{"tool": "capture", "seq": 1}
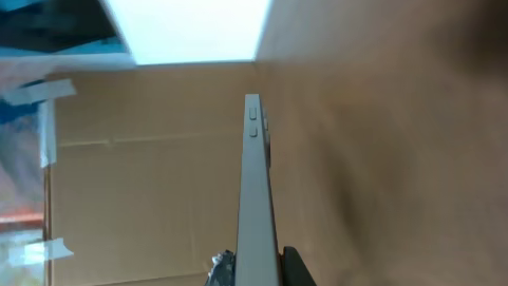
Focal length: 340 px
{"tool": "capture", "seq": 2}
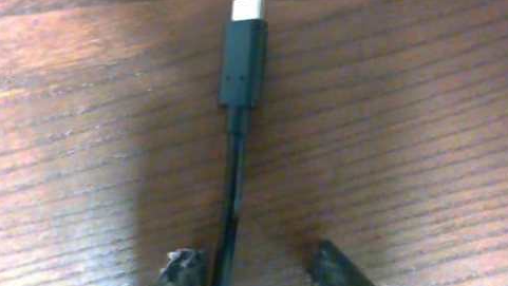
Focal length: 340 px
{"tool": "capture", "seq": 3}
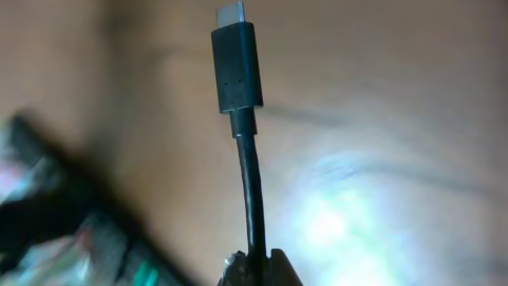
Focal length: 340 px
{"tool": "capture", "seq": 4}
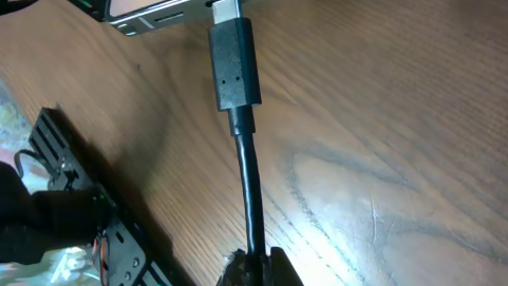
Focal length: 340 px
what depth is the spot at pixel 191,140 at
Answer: Roughly 35.5 cm from the viewpoint.
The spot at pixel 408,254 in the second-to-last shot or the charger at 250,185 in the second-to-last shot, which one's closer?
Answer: The charger at 250,185 in the second-to-last shot is nearer.
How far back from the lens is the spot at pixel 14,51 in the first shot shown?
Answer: 96.7 cm or so.
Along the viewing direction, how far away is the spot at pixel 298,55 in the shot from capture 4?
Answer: Approximately 30.3 cm.
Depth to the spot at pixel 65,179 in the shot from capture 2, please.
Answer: 9.8 cm.
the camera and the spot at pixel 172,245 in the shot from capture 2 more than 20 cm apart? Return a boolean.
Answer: false
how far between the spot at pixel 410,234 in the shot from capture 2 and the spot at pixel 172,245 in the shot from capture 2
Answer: The distance is about 6.8 cm.
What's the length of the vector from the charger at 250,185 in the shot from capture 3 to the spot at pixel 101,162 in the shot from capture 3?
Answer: Close to 33.6 cm.
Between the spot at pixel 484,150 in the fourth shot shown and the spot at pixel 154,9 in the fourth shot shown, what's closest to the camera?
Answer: Looks like the spot at pixel 154,9 in the fourth shot shown.
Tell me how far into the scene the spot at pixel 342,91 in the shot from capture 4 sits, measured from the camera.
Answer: The spot at pixel 342,91 in the shot from capture 4 sits about 27.8 cm away.
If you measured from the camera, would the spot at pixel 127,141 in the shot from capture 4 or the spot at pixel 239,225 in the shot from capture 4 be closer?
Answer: The spot at pixel 239,225 in the shot from capture 4 is closest.
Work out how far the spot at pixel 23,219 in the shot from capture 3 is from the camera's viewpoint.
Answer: 34.6 cm or so.
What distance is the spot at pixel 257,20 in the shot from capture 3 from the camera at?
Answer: Looks like 26.0 cm.
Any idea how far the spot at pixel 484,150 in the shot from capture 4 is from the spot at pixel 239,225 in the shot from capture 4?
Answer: About 19.9 cm, straight-line.
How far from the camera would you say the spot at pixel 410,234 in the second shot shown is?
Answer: 9.8 cm.
